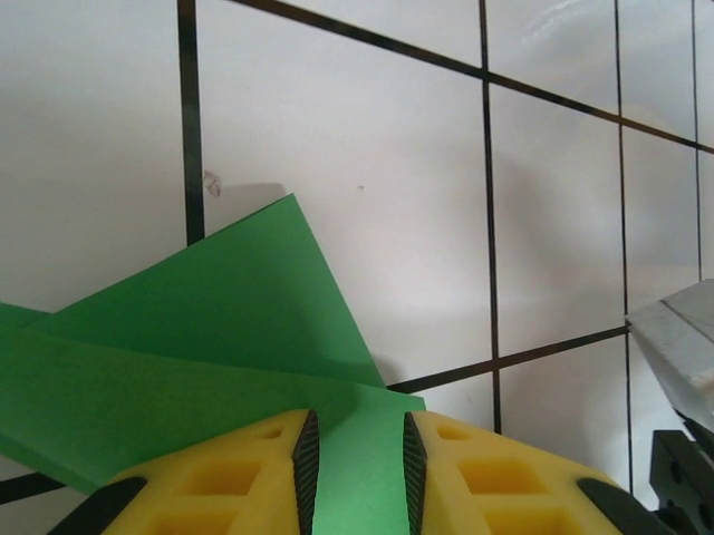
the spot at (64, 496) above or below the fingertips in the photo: below
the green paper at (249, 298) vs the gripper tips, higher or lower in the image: higher
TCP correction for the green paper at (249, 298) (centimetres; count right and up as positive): [-2.5, 2.2]
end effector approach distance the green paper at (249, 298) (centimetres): 1.8
